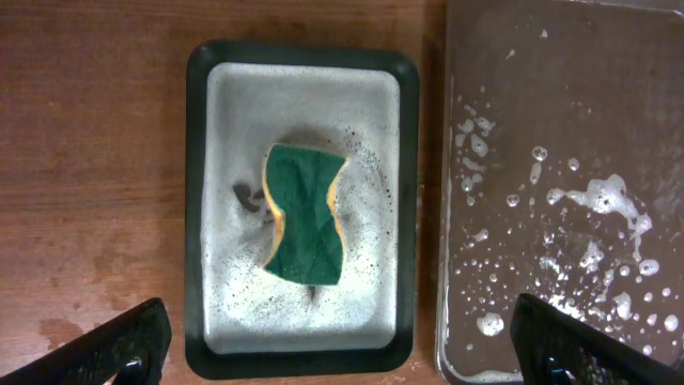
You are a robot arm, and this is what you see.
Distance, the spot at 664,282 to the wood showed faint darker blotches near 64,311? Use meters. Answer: It comes to 0.587 m.
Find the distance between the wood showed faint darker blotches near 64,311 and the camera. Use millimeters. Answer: It's roughly 294 mm from the lens.
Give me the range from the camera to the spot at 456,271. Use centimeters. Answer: 33.8 cm.
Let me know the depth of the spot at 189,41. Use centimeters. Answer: Somewhere near 30.7 cm.
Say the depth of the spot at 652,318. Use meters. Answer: 0.367 m or so.
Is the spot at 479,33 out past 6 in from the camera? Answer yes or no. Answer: yes
